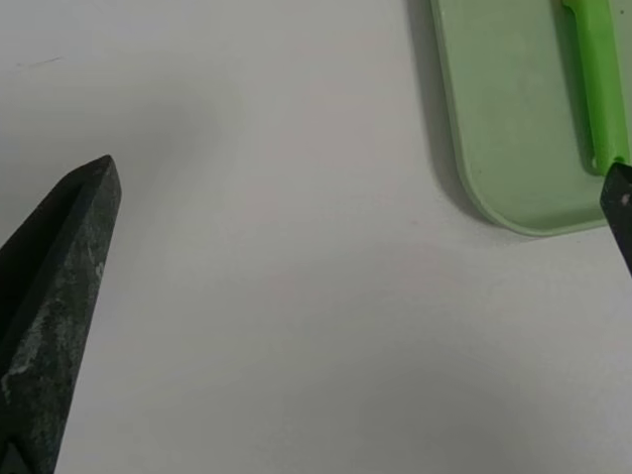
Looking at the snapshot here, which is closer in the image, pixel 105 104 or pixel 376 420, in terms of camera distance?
pixel 105 104

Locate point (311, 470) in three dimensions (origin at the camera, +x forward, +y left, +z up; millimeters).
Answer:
(257, 2, -90)

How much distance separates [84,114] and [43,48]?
0.03m

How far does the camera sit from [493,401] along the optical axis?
0.886 ft

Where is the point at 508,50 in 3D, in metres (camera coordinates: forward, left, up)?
(0.260, -0.078, 0.075)

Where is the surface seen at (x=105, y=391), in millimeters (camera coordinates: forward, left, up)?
(241, 78, -57)

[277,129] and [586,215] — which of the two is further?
[586,215]

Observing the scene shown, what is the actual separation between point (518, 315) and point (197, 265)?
0.13 m

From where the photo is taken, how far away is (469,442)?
26.9 centimetres

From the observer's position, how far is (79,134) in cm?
23.4

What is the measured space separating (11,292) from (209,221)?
158 mm

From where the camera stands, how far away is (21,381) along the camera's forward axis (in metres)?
0.08

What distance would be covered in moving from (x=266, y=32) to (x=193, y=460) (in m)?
0.16

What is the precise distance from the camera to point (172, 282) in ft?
0.80

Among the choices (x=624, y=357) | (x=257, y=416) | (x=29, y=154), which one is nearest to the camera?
(x=29, y=154)

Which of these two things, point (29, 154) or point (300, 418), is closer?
point (29, 154)

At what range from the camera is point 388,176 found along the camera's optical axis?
257 mm

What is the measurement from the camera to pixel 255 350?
251mm

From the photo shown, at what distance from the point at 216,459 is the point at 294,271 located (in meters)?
0.08

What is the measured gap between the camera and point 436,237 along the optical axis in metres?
0.26

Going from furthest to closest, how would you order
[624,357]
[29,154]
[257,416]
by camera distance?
[624,357] > [257,416] > [29,154]

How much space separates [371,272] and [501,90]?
0.297ft

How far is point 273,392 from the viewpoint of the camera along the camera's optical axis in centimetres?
25.3
